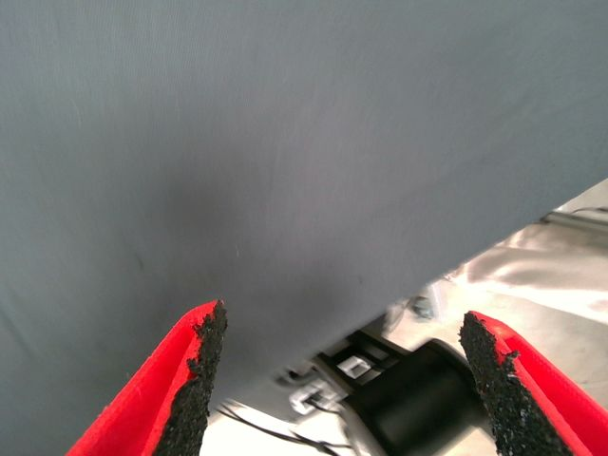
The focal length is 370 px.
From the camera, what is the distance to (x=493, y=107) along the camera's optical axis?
0.211m

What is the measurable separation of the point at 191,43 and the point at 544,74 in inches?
8.08

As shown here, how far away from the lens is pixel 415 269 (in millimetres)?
213

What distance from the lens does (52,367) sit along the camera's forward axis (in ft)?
0.484

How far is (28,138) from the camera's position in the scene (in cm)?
12.9

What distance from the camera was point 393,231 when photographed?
0.202 m

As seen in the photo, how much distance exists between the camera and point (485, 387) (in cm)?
8.5

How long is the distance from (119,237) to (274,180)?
0.069 metres

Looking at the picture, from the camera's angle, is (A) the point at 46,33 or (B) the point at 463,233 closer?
(A) the point at 46,33

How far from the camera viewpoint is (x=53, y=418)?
15.2cm

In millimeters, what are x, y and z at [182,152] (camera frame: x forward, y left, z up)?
(150, 52, 32)

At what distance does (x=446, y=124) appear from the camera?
0.200 m

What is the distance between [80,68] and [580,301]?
1056 millimetres

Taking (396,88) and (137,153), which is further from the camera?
(396,88)

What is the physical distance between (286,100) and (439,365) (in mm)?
435

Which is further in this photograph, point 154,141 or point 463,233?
point 463,233

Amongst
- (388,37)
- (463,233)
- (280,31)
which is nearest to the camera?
(280,31)

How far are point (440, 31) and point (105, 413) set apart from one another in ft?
0.683

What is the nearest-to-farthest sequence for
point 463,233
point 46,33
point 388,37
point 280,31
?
point 46,33 < point 280,31 < point 388,37 < point 463,233

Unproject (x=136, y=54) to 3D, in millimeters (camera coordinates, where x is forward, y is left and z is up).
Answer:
(136, 65, 66)

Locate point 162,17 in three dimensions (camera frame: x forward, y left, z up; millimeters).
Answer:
(137, 55, 80)

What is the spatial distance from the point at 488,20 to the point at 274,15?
0.122 m

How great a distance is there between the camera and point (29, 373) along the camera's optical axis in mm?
145
